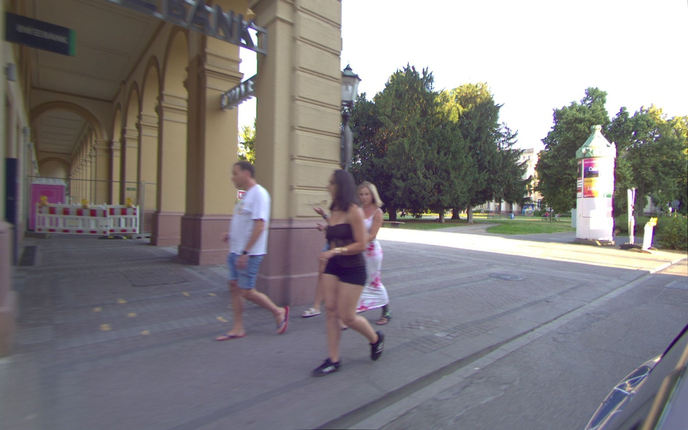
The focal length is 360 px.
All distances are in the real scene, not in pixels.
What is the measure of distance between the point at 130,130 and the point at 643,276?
1872cm

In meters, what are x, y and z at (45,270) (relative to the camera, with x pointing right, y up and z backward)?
(-5.48, -1.07, -6.64)

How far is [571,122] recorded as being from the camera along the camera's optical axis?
33.0 metres

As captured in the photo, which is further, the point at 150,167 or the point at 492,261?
the point at 150,167

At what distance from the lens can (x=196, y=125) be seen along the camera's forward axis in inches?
320

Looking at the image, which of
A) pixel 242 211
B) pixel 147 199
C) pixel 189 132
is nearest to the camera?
pixel 242 211

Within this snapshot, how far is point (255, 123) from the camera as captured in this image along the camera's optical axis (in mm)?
5398

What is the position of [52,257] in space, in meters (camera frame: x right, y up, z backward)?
(-6.43, -1.00, -7.98)

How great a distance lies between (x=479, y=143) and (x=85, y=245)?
3405 cm

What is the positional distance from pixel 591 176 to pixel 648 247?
3705mm

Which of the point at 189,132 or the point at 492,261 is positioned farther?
the point at 492,261

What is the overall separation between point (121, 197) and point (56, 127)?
15.9 meters

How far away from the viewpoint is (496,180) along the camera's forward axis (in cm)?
3400

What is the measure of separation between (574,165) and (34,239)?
127ft

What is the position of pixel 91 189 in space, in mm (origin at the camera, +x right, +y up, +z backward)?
(-14982, 1233, -21500)

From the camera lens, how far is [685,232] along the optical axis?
49.8 feet

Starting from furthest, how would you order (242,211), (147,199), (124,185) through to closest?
(124,185), (147,199), (242,211)

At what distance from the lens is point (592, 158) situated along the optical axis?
52.4ft

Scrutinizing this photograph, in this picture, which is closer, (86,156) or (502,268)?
(502,268)

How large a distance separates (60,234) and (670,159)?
63.5 m

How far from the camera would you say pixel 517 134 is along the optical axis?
115 feet

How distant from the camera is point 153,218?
36.5ft

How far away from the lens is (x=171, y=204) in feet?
36.1
